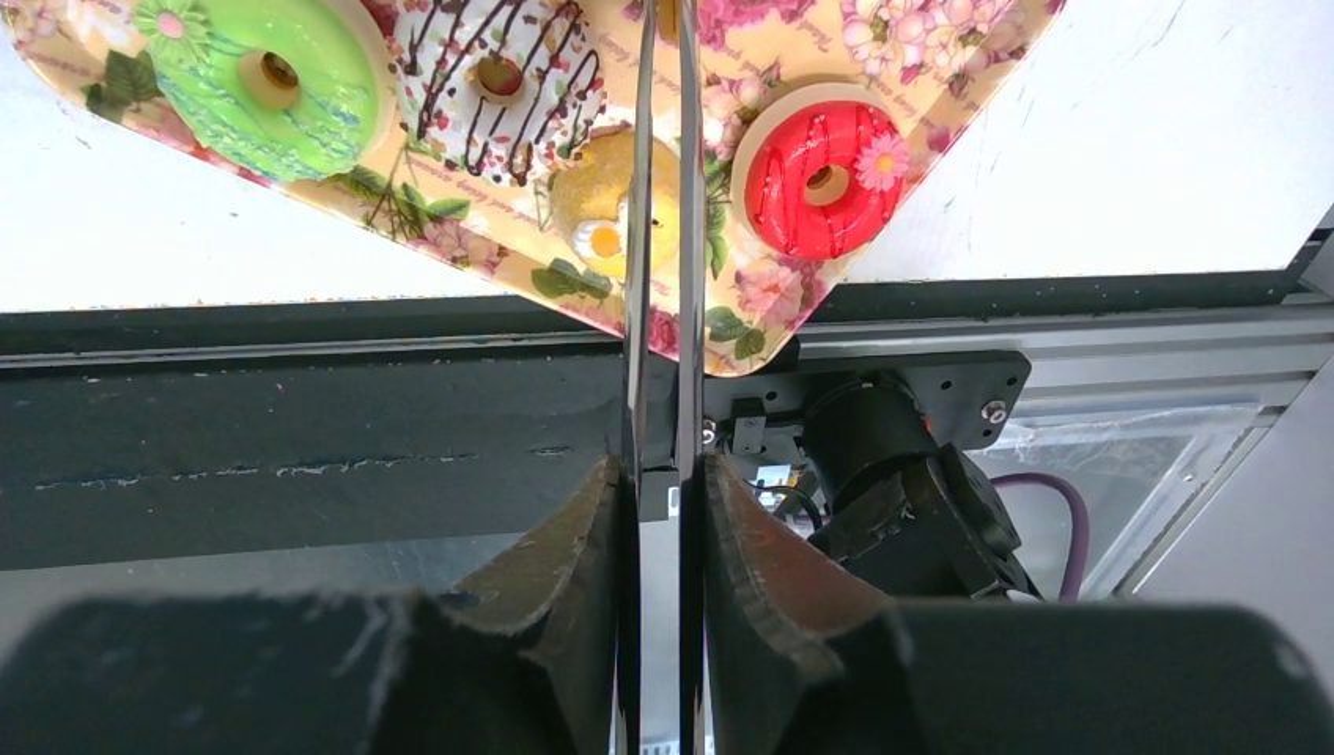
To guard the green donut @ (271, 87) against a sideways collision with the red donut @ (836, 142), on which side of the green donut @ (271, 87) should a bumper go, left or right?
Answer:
right
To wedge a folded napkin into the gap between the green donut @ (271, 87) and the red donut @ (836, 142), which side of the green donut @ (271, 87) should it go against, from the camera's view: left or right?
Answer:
right
